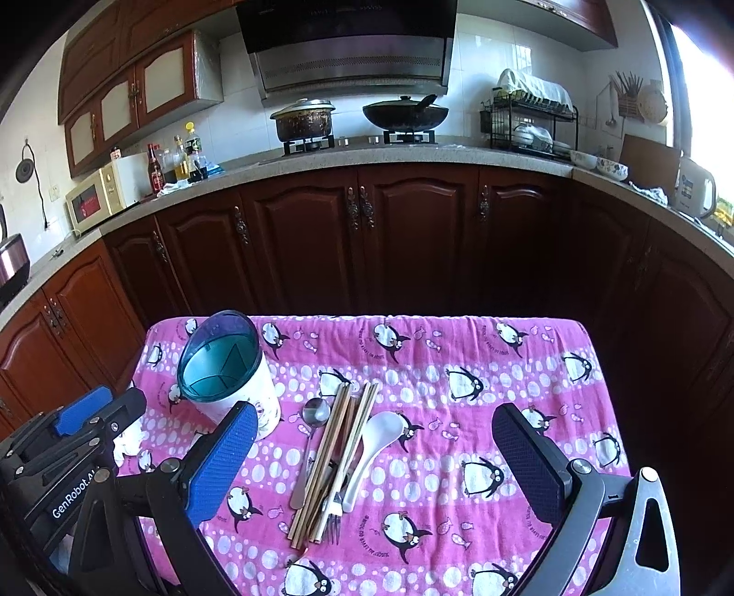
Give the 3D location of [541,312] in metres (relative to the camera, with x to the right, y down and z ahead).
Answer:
(0.795, -0.059, 1.148)

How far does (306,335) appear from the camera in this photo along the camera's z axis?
0.445m

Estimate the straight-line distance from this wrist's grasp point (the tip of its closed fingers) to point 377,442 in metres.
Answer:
0.234

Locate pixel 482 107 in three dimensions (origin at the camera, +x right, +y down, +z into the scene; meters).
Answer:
(0.567, -1.101, 1.027)

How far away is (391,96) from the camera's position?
39.97 inches

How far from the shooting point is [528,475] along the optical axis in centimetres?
7.5

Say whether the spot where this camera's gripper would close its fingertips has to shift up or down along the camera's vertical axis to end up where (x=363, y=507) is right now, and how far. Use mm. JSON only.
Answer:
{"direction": "down", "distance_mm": 166}

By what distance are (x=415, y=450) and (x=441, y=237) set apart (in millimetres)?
788

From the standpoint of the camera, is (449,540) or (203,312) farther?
(203,312)

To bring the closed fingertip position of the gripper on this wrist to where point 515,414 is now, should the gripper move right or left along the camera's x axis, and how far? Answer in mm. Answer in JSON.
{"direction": "right", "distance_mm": 53}

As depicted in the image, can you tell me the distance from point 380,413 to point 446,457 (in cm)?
10.7

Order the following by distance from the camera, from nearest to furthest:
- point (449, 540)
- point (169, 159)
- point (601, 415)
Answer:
point (449, 540) < point (601, 415) < point (169, 159)

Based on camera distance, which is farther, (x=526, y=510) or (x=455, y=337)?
(x=455, y=337)

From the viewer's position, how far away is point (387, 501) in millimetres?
271

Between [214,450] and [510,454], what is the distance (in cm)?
10.5

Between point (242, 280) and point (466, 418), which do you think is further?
point (242, 280)

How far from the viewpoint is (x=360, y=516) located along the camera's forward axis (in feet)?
0.852

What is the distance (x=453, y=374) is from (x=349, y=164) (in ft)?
2.269

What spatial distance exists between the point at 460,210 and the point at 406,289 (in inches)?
14.09

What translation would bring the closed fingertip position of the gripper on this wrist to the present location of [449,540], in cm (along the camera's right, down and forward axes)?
(8.2, 18.9, 9.6)

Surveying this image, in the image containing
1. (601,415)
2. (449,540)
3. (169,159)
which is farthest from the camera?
(169,159)

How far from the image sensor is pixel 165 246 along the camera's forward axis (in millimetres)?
887

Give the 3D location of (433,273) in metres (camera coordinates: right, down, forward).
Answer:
(0.235, -0.195, 1.020)

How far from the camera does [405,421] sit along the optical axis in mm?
358

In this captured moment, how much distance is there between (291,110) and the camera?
2.521 feet

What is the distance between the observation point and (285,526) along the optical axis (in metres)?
0.250

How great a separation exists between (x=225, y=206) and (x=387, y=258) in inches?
23.98
